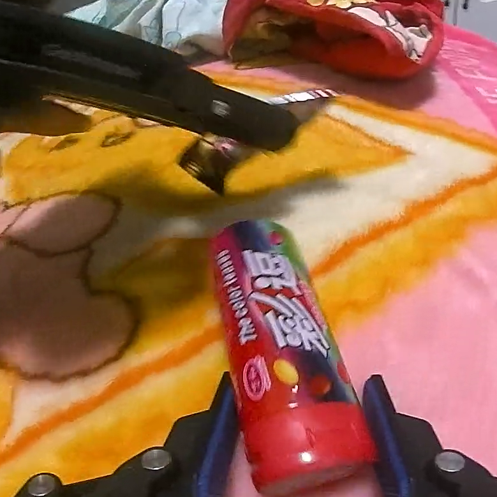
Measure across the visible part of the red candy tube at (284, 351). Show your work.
Physical size ≈ 3.1 cm
Endpoints: (230, 366), (333, 338)
Size in the image = sqrt((333 - 230)^2 + (366 - 338)^2) = 107 px
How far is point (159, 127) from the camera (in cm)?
25.8
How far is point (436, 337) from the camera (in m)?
0.135
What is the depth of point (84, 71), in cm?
7.2
